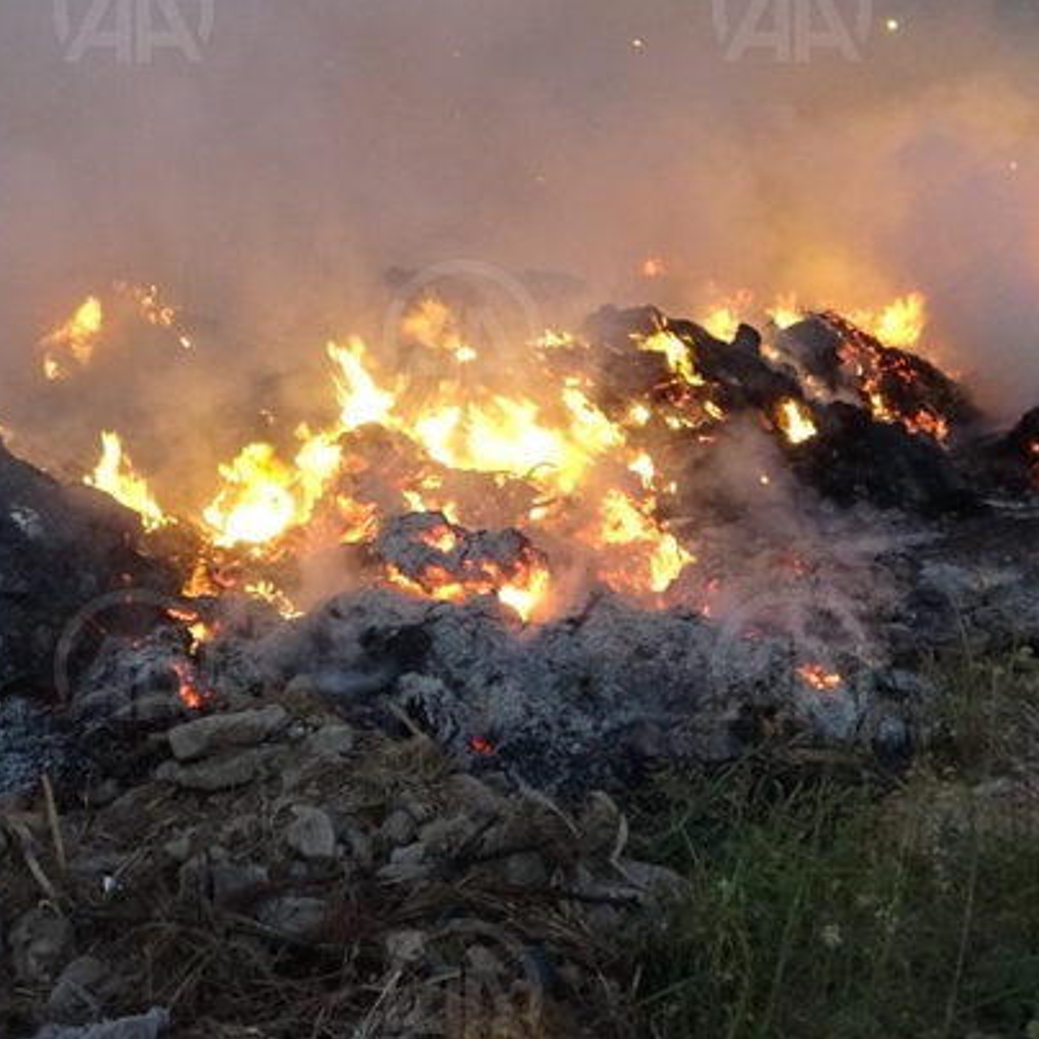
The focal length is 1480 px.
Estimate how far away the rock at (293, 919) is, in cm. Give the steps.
Endpoints: (254, 917), (332, 917)
True size ≈ 26.3 cm
Size in pixels = 332 - 254 = 78 px
Depth = focal length × true size / size in pixels = 1480 × 26.3 / 78 = 499.0 cm
